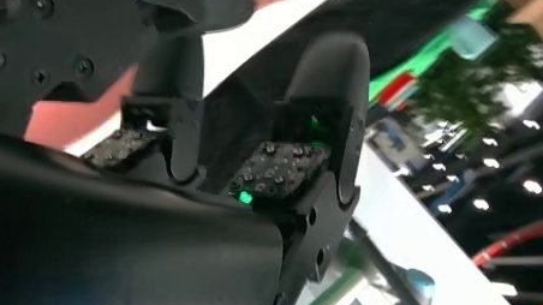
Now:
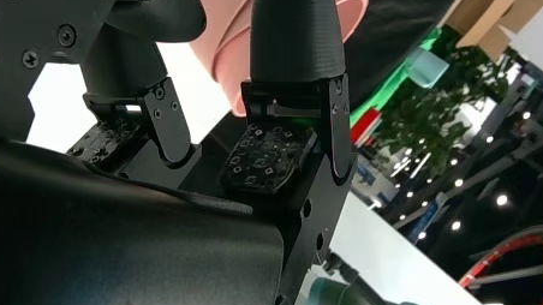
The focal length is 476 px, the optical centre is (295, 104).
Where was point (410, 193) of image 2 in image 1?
[438, 166]
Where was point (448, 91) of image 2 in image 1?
[494, 69]
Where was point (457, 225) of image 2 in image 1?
[481, 203]
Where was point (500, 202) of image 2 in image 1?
[529, 188]
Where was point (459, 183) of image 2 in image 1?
[491, 163]
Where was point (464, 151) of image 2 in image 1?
[501, 132]
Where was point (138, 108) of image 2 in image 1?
moved
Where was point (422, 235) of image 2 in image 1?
[444, 208]
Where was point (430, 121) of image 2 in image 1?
[470, 96]
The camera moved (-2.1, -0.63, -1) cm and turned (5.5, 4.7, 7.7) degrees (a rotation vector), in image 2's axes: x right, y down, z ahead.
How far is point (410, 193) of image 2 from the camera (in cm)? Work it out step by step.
Same point in image 1: (438, 166)
Lens distortion: small
Without the rotation = (438, 166) rotated by (-5.5, -4.7, -7.7) degrees = (408, 194)
Shift in x = 408 - 410 = -2 px, too small to triangulate
Depth ≈ 536.4 cm
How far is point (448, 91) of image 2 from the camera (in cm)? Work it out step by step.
Same point in image 1: (494, 69)
Lens distortion: small
Without the rotation = (494, 69) rotated by (-5.5, -4.7, -7.7) degrees = (446, 92)
Shift in x = 446 - 448 = -2 px, too small to triangulate
Depth ≈ 369.4 cm
